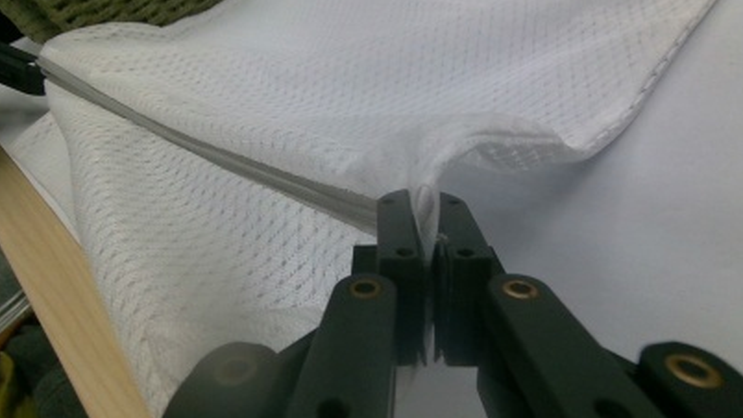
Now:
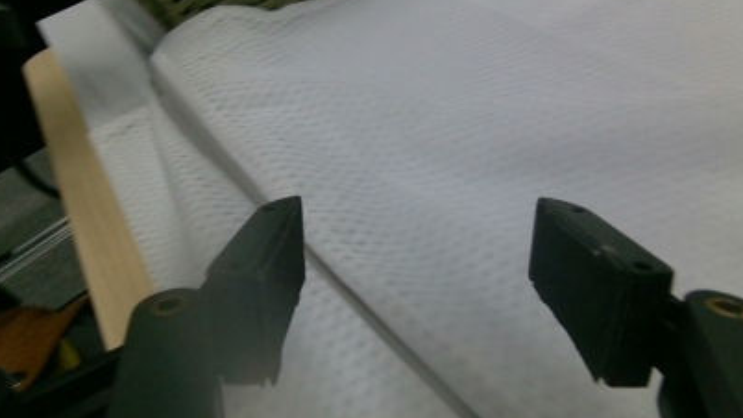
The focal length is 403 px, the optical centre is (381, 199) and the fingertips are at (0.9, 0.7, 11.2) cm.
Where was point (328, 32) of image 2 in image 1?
[214, 33]
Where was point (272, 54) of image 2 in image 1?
[159, 45]
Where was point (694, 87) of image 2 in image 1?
[490, 3]
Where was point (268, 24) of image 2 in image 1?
[160, 34]
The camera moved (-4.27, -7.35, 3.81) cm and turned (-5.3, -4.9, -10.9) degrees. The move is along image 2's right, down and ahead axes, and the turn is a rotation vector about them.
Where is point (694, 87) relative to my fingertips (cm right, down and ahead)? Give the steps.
In image 1: (490, 3)
Lens distortion: small
Corrected for the turn = (490, 3) rotated by (5.3, 4.9, 10.9) degrees = (577, -22)
Shift in x = 577 - 694 = -117 px
Pixels from centre = 577 - 381 = 196 px
Depth = (focal length · move right - pixels from centre · move ahead) / shift = (403 · (-4.27) - 196 · 3.81) / (-117) = (-1720.81 - 746.76) / (-117) = -2467.57 / (-117) = 21.1 cm
Right of the camera ≈ 16.6 cm
Down from the camera ≈ -5.9 cm
From the fingertips = (right, down, depth) - fingertips = (16.6, -5.9, 21.1) - (0.9, 0.7, 11.2) = (15.7, -6.6, 9.9) cm
Would the fingertips close on that exact spot? no
